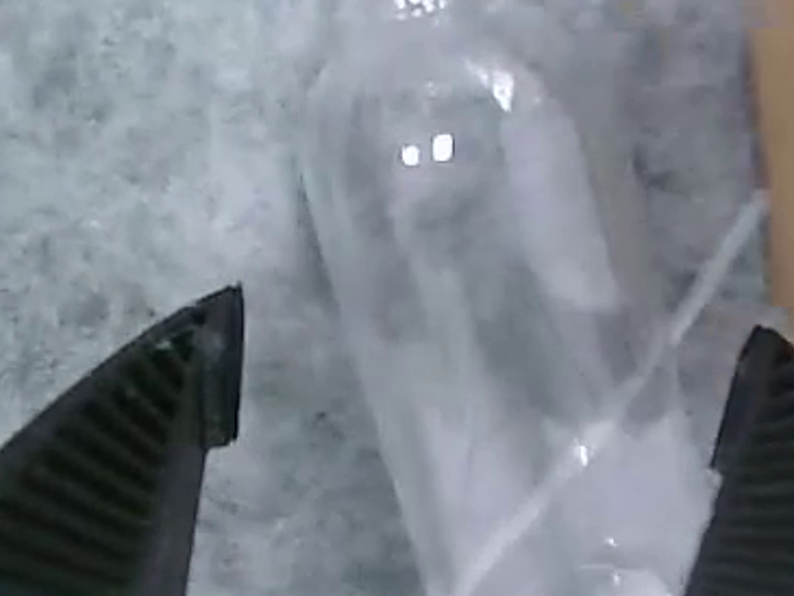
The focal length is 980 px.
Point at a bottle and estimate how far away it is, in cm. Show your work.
Position in the image: (468, 179)
Opposite edges: (345, 332), (646, 255)
Apparent span = √((646 − 345)² + (332 − 255)²) = 311 px
Real span ≈ 5.3 cm
Depth = focal length × real span ÷ apparent span = 980 × 5.3 ÷ 311 = 16.7 cm
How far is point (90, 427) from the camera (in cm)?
10.6
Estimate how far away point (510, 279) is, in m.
0.16
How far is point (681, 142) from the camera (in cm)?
16.4
